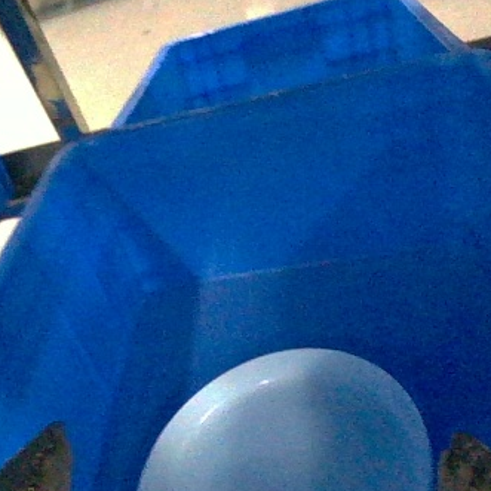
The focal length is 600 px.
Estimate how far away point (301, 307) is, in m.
0.506
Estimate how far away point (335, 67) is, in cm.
84.7
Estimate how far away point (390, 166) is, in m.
0.467
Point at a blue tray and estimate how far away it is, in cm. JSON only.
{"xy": [376, 28], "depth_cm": 80.7}
